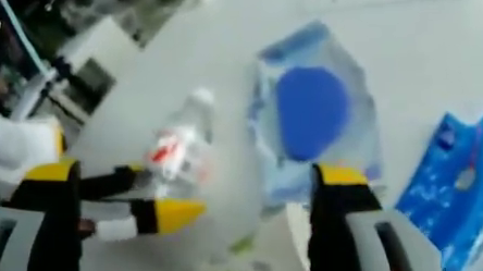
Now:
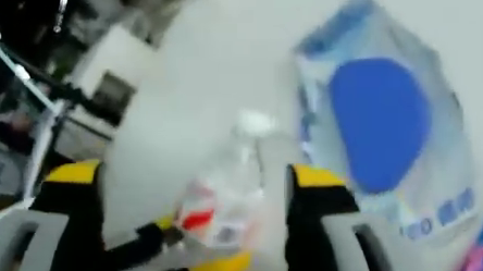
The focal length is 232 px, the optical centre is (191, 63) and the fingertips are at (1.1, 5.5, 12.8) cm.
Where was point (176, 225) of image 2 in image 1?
[145, 165]
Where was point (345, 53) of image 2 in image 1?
[295, 62]
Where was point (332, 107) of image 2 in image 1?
[276, 98]
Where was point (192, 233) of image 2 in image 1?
[158, 164]
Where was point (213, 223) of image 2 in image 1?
[176, 155]
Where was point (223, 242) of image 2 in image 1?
[183, 171]
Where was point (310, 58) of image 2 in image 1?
[268, 62]
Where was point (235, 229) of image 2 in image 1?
[192, 163]
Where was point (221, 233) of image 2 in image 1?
[181, 164]
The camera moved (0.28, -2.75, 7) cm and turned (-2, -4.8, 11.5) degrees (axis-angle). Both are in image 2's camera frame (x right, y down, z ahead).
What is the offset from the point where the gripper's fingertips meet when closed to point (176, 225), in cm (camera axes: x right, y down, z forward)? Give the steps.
In image 1: (145, 165)
Lens distortion: too large to triangulate
Depth ≈ 15.3 cm
Right of the camera ≈ -1.2 cm
Down from the camera ≈ 13.1 cm
From the fingertips = (right, down, depth) − fingertips = (-1.2, 13.1, 15.3) − (1.1, 5.5, 12.8) = (-2.3, 7.6, 2.5) cm
If I closed now, would that point be between the fingertips? no
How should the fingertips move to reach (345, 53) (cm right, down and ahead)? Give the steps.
In image 1: (295, 62)
Lens distortion: too large to triangulate
Depth ≈ 17.3 cm
Right of the camera ≈ 13.6 cm
Down from the camera ≈ -0.9 cm
From the fingertips = (right, down, depth) − fingertips = (13.6, -0.9, 17.3) − (1.1, 5.5, 12.8) = (12.5, -6.4, 4.5) cm
If I closed now, would that point be between the fingertips? no
